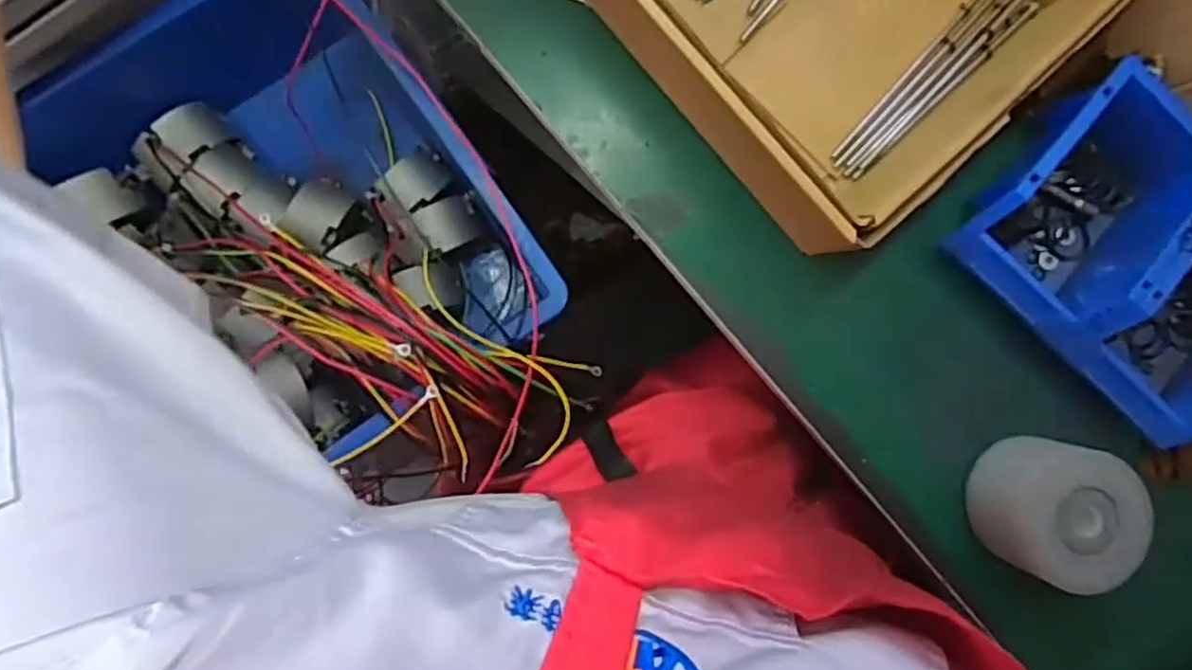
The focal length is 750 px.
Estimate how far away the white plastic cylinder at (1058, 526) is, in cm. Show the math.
Opposite edges: (966, 516), (1154, 516)
True size: about 12.1 cm
Size in pixels = 1154 - 966 = 188 px
Depth = focal length * true size / size in pixels = 750 * 12.1 / 188 = 48.3 cm
